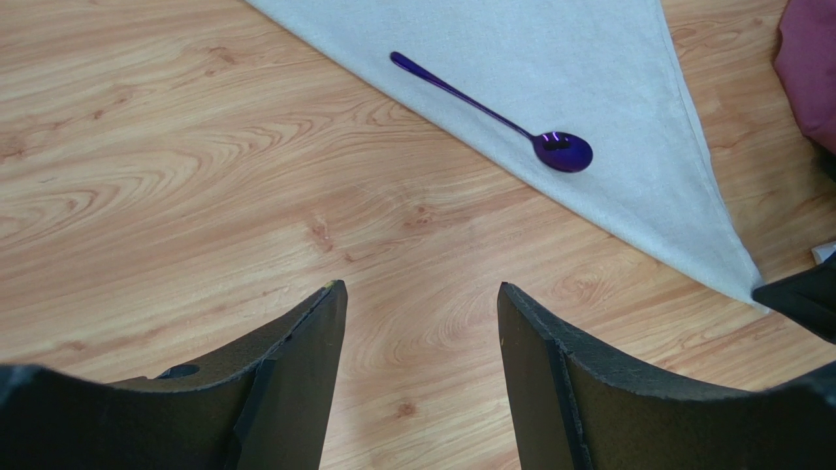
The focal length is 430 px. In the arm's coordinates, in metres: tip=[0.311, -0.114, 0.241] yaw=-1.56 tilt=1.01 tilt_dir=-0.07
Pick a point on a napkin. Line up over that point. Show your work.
Napkin: pixel (567, 62)
Spot straight below the gripper: (388, 293)
Offset right in the picture ≈ 0.172 m
Offset up in the picture ≈ 0.230 m
Picture right, in the arm's axes = (cos(yaw), sin(yaw)) = (cos(-1.56), sin(-1.56)) = (0.011, -1.000)
Picture up, in the arm's axes = (-sin(yaw), cos(yaw)) = (1.000, 0.011)
Move = offset right × picture right + offset up × picture up = 0.172 × (0.011, -1.000) + 0.230 × (1.000, 0.011) = (0.232, -0.169) m
Goal = tip + move = (0.311, -0.114) + (0.232, -0.169) = (0.543, -0.283) m
Length of the move = √(0.232² + (-0.169)²) = 0.287 m
Lined up before moving (within 0.02 m)? 0.287 ≥ 0.02, so no
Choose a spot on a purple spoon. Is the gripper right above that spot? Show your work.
Purple spoon: pixel (562, 149)
Spot straight below the gripper: (388, 293)
Offset right in the picture ≈ 0.162 m
Offset up in the picture ≈ 0.138 m
Picture right, in the arm's axes = (cos(yaw), sin(yaw)) = (cos(-1.56), sin(-1.56)) = (0.011, -1.000)
Picture up, in the arm's axes = (-sin(yaw), cos(yaw)) = (1.000, 0.011)
Move = offset right × picture right + offset up × picture up = 0.162 × (0.011, -1.000) + 0.138 × (1.000, 0.011) = (0.140, -0.160) m
Goal = tip + move = (0.311, -0.114) + (0.140, -0.160) = (0.451, -0.274) m
Length of the move = √(0.140² + (-0.160)²) = 0.213 m
Lined up (within 0.02 m)? 0.213 ≥ 0.02, so no
